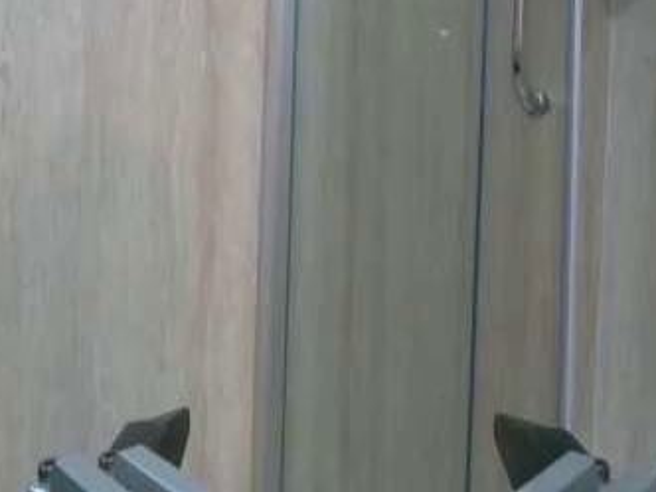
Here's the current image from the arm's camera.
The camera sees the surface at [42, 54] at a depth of 75.5 centimeters.
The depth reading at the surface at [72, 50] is 77.3 centimeters.
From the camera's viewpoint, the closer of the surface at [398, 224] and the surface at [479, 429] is the surface at [479, 429].
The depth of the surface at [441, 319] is 68.0 centimeters.
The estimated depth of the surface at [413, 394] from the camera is 71.4 centimeters.
